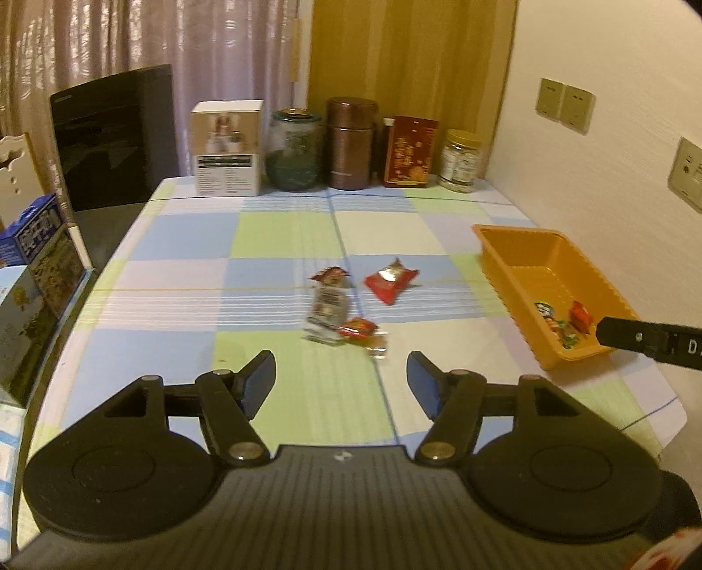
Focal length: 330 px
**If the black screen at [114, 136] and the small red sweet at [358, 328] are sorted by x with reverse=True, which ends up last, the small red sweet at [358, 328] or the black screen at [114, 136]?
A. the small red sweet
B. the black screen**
B

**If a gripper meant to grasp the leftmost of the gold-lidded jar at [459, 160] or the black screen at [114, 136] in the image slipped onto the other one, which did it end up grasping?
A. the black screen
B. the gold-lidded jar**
B

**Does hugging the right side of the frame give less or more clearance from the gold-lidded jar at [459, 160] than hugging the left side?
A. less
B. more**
A

